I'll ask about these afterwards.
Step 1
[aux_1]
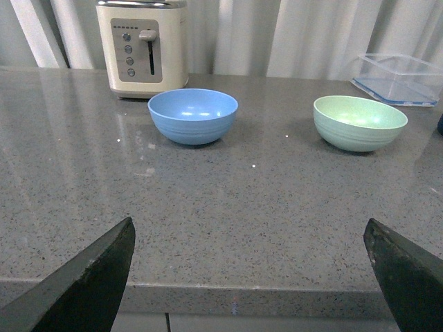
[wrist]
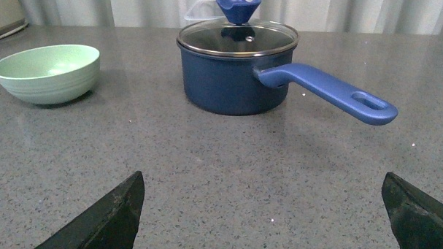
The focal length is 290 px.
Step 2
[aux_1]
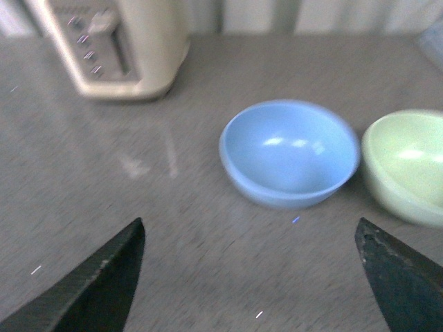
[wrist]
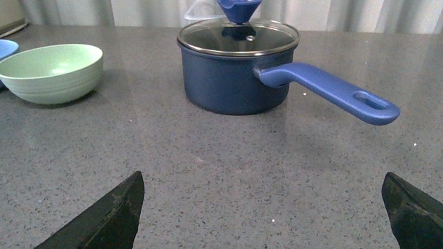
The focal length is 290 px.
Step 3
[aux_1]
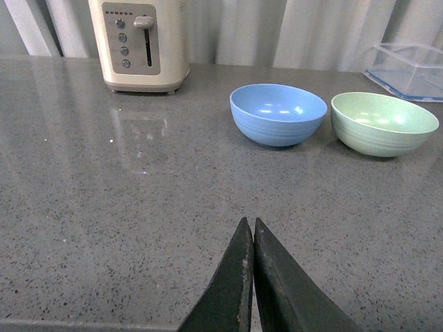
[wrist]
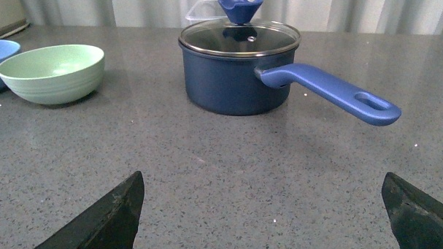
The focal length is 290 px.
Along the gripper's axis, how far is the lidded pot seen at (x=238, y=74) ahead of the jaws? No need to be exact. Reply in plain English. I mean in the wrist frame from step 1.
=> Close to 26 cm.
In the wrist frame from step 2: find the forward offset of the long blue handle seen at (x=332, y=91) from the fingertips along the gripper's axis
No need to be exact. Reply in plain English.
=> 15 cm forward.
